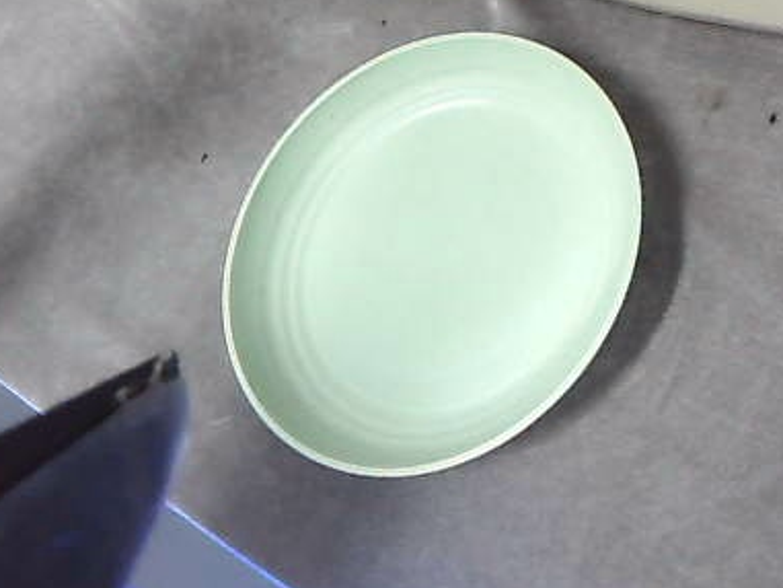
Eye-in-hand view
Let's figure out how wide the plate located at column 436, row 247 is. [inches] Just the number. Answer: 7.7
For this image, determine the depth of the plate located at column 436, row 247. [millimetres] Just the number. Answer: 410
